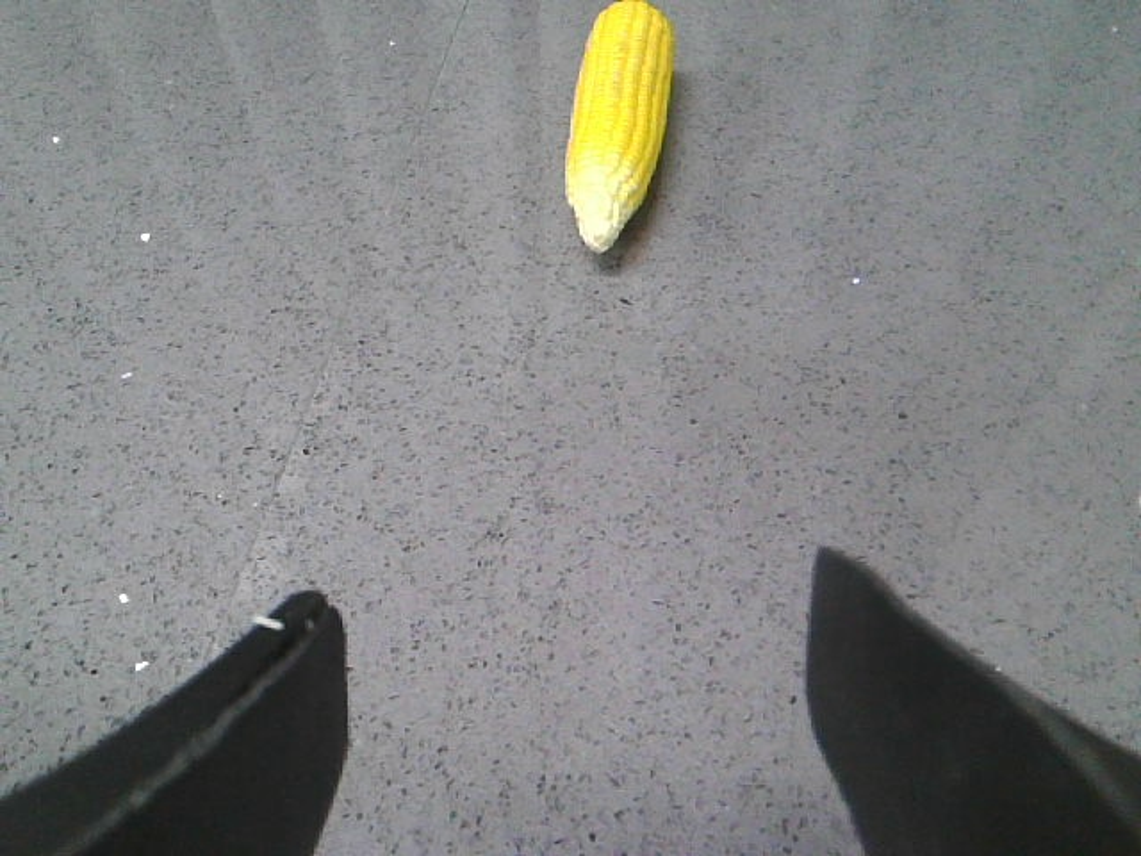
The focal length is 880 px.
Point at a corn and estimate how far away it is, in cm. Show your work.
Position in the image: (619, 116)
Edge pixels: (570, 120), (665, 133)
Span in the image = sqrt((665 - 570)**2 + (133 - 120)**2) = 96 px
True span ~ 4.7 cm
Depth = focal length * true span / span in the image = 880 * 4.7 / 96 = 43.1 cm
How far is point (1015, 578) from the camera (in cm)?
30.2
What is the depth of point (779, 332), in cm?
38.0
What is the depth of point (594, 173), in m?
0.396
